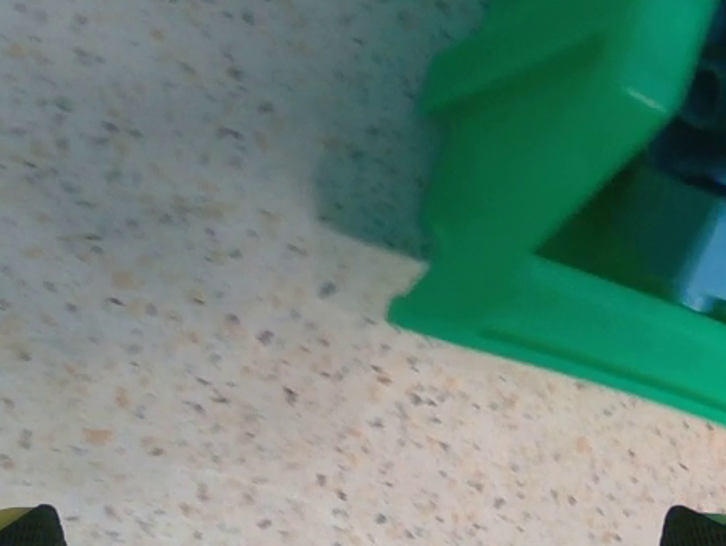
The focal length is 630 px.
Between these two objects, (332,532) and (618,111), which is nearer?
(618,111)

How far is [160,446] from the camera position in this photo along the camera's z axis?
140 mm

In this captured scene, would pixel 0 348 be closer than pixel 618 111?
No

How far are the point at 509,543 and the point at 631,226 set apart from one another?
0.305 feet

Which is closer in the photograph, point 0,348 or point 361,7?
point 0,348

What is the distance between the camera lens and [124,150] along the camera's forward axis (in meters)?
0.136

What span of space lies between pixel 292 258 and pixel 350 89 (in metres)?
0.042

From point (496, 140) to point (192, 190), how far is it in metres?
0.067

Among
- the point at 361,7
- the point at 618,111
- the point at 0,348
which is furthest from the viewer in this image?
the point at 361,7

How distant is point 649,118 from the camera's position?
0.085 metres

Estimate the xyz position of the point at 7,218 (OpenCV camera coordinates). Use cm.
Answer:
(-7.4, -1.1, 12.9)

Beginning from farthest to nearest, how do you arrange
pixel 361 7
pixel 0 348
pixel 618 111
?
1. pixel 361 7
2. pixel 0 348
3. pixel 618 111

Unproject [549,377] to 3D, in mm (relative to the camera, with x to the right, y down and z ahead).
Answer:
(52, 29, 173)

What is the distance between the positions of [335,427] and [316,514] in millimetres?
23

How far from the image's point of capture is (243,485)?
147 millimetres

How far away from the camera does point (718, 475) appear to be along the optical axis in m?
0.195

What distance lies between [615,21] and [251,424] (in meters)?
0.110

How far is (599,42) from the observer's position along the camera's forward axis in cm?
9.0

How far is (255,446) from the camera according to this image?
14.7 cm

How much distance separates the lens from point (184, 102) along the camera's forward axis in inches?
5.48

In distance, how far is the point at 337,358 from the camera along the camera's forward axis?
0.502ft

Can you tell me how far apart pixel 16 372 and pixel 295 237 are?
6.7 centimetres

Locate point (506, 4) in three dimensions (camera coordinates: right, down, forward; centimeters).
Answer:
(3.4, -6.3, 15.1)
